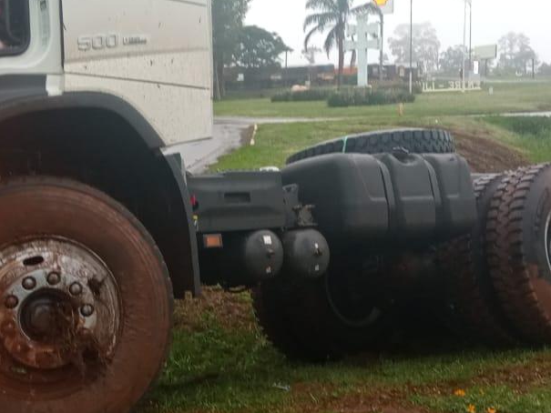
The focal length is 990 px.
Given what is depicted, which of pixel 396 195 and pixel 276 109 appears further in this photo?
pixel 276 109

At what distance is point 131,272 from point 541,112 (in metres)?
26.5

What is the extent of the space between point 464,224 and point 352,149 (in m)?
0.89

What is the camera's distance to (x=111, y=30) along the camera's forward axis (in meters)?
4.31

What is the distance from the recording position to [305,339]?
21.2 ft

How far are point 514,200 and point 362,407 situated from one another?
79.5 inches

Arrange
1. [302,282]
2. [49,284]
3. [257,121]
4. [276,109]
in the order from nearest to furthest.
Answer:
[49,284], [302,282], [257,121], [276,109]

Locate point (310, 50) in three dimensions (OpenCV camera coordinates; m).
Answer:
(2.51, -11.58, 74.33)

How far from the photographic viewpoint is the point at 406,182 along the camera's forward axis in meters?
5.78

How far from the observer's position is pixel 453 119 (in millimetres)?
23662

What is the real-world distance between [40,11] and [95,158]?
2.53 feet

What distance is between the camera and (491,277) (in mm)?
6140

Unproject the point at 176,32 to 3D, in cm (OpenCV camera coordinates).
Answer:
(-47, -82, 466)

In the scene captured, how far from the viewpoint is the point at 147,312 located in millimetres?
4248

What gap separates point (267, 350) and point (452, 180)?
180 cm

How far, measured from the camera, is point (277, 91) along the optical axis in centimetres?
5567

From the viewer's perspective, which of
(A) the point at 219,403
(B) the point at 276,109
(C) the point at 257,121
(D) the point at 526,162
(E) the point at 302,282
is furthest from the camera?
(B) the point at 276,109

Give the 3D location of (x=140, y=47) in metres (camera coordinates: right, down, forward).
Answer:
(-0.61, -0.72, 4.47)

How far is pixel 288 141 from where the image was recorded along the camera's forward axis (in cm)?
1888

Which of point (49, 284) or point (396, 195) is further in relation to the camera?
point (396, 195)

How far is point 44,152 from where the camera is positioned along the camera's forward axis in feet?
14.4

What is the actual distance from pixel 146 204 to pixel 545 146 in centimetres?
1600

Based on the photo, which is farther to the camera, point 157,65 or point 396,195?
point 396,195
